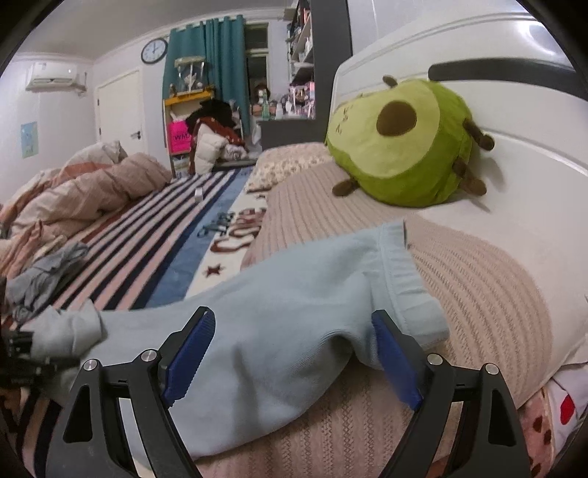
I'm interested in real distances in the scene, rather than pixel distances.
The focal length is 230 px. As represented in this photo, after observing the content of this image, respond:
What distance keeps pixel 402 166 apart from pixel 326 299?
28.5 centimetres

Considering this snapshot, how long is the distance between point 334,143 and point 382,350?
0.48 m

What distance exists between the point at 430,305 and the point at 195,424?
175 mm

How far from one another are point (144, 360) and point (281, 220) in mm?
325

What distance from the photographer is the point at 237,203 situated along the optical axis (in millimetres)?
669

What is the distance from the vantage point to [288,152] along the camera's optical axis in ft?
3.49

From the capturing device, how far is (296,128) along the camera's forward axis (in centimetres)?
121.8

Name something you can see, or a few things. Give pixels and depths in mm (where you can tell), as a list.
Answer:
- pink knit pillow (477, 294): 123 mm
- green avocado plush (400, 146): 316 mm
- grey garment (48, 276)
- light blue pants (294, 294): 162 mm
- bunched pink quilt (92, 191)

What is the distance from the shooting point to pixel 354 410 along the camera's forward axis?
0.10 metres

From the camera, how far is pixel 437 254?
7.14 inches

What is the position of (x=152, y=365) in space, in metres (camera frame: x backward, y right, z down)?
(-0.063, -0.049, 0.042)

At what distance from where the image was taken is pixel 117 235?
53.9 centimetres

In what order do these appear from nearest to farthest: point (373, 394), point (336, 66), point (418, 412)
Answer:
point (418, 412), point (373, 394), point (336, 66)

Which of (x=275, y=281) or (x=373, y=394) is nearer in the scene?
(x=373, y=394)

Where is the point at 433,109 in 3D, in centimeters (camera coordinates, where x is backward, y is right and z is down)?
(-26.7, 24.3, -23.8)

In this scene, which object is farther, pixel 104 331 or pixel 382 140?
pixel 382 140

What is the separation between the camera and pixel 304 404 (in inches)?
4.22

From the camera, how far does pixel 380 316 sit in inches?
4.00
